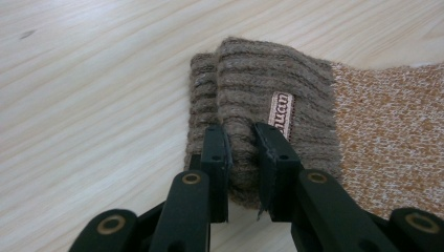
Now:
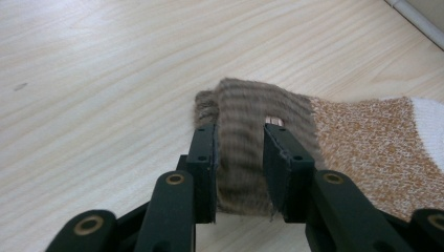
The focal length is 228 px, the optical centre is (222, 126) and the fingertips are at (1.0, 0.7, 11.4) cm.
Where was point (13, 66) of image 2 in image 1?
[16, 11]
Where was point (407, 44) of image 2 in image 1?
out of view
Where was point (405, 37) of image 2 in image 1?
out of view
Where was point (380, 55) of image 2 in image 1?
[435, 7]
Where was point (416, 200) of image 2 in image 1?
out of view
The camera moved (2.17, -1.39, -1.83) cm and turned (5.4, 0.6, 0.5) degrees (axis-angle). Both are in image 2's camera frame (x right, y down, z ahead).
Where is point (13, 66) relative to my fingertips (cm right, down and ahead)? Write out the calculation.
Same point in image 1: (16, 11)
Lens distortion: small
With the camera's turn undone = (16, 11) rotated by (-5.4, -0.6, -0.5) degrees = (19, 38)
Shift in y = 38 - 66 = -28 px
Pixels from centre = 38 - 126 = -88 px
Depth = (focal length * move down - pixels from centre * move ahead) / shift = (228 * (-1.39) - (-88) * (-1.83)) / (-28) = (-316.92 - 161.04) / (-28) = -477.96 / (-28) = 17.1 cm
Right of the camera = (x - centre x) * depth / focal length = (13 - 222) * 17.1 / 228 = -15.7 cm
Down from the camera = (y - centre y) * depth / focal length = (66 - 126) * 17.1 / 228 = -4.5 cm
From the fingertips = (right, down, depth) - fingertips = (-15.7, -4.5, 17.1) - (1.0, 0.7, 11.4) = (-16.7, -5.2, 5.7) cm
Would closing now pinch that exact spot? no
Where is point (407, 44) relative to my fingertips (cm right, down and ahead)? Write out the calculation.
Same point in image 1: out of view, so can't triangulate
Estimated depth: about 22.9 cm
Right of the camera: about 18.9 cm
Down from the camera: about -8.3 cm
From the fingertips = (right, down, depth) - fingertips = (18.9, -8.3, 22.9) - (1.0, 0.7, 11.4) = (17.9, -9.0, 11.5) cm
Would closing now pinch that exact spot? no
